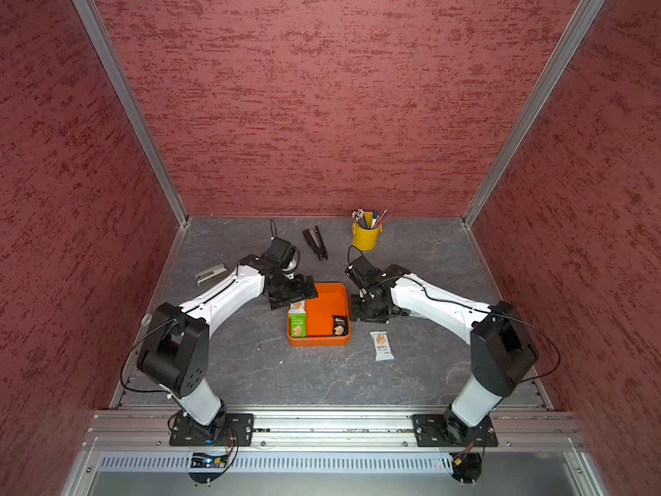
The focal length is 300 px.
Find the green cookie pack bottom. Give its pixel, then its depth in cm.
(298, 321), 91.2 cm
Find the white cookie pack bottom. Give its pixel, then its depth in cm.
(383, 351), 87.6 cm
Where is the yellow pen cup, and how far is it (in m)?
(364, 239), 1.113 m
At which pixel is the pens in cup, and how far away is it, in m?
(372, 219), 1.096 m
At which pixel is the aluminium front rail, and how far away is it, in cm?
(274, 430), 76.7 cm
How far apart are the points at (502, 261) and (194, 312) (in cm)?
104.7
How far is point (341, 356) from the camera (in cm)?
88.1
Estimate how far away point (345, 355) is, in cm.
88.2
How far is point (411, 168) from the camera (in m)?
1.085
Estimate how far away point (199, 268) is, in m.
1.072
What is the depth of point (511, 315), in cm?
47.8
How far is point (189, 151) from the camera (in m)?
1.041
